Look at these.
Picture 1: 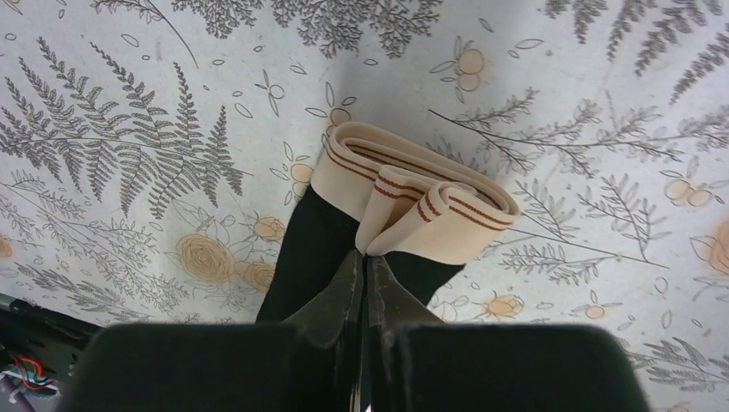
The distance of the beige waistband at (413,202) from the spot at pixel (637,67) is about 9.8cm.
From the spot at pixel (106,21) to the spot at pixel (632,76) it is 22.5cm.
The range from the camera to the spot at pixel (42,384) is 35.6cm.
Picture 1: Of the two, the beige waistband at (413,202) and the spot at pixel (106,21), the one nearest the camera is the beige waistband at (413,202).
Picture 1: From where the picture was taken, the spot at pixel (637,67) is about 13.8cm away.
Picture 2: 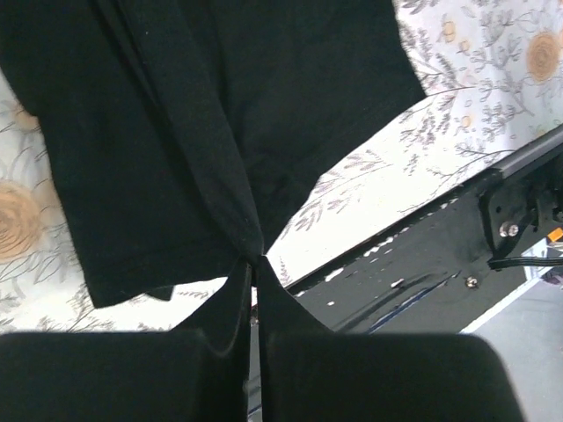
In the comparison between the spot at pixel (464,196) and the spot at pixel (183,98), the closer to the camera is the spot at pixel (183,98).
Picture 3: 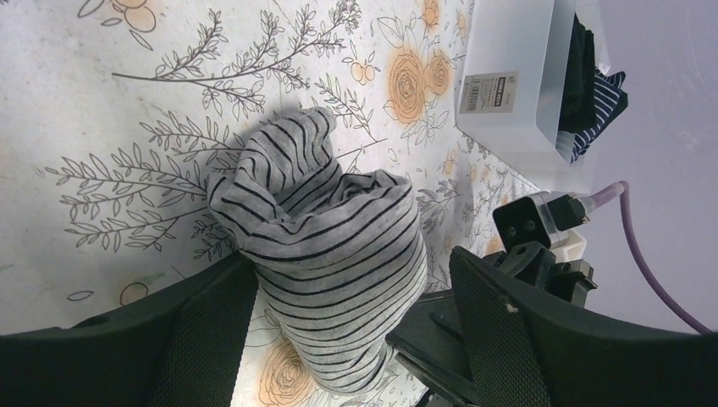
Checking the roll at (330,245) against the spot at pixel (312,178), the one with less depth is the roll at (330,245).
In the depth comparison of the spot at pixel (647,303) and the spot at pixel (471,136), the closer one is the spot at pixel (471,136).
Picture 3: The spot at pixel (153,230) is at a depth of 12.0cm.
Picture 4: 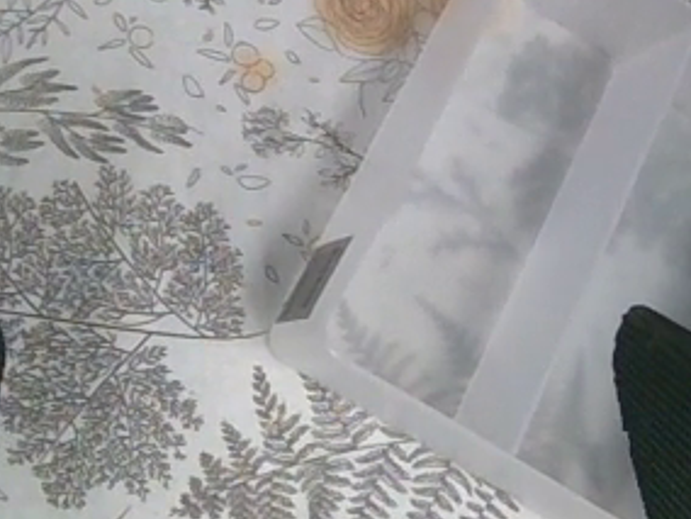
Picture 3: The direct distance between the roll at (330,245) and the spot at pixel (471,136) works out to 21.3cm.
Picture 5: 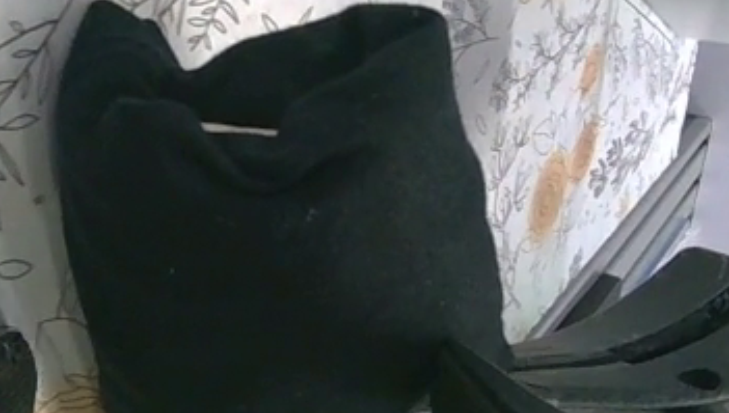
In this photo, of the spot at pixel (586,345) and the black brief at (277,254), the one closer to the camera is the black brief at (277,254).
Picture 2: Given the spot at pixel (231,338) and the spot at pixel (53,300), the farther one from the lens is the spot at pixel (53,300).
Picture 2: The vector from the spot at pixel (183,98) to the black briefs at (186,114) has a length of 0.9cm.
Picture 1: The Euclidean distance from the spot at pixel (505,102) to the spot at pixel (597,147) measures 4.4cm.
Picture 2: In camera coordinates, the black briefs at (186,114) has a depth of 19.8cm.
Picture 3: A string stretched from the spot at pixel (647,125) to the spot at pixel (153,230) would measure 61.2cm.
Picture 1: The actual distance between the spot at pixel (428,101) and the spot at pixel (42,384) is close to 44.8cm.
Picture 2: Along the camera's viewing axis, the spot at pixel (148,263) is 20.5cm out.
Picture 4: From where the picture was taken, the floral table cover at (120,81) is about 34.7cm away.
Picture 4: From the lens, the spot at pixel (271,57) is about 36.6cm away.
